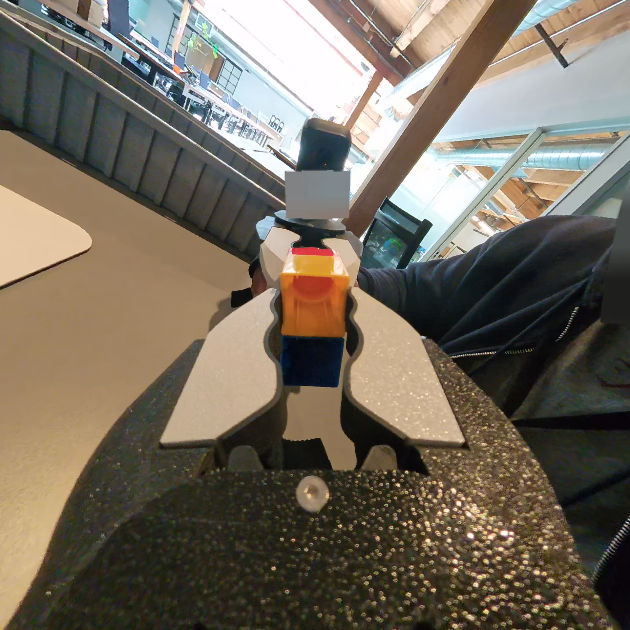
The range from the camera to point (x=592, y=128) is 7.0ft.
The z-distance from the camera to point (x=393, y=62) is 15.3ft.
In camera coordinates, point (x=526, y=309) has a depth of 1.1ft.
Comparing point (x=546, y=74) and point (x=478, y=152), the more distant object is point (x=478, y=152).
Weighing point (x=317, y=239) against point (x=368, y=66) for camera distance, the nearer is point (x=317, y=239).
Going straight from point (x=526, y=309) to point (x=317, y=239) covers 0.9ft.
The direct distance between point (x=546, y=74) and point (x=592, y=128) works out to 4.1ft.
